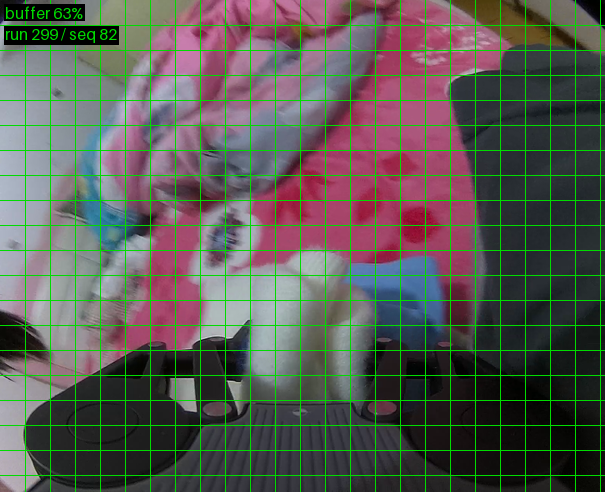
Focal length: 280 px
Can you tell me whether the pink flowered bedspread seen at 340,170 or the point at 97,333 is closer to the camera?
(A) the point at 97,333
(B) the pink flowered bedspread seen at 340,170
B
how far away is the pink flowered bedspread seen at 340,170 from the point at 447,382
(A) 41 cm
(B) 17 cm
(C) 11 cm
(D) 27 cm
A
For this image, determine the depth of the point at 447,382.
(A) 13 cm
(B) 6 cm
B
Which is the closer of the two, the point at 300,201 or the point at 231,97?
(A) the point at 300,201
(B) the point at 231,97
A
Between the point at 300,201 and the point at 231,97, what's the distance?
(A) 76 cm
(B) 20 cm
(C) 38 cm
C
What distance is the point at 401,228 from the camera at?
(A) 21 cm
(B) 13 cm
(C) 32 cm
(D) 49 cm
C
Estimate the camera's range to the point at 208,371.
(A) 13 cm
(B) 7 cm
B
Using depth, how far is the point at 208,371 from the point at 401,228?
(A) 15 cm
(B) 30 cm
B
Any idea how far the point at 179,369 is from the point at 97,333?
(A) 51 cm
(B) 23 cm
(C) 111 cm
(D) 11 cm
C
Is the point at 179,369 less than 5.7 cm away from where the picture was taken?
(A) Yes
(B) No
B
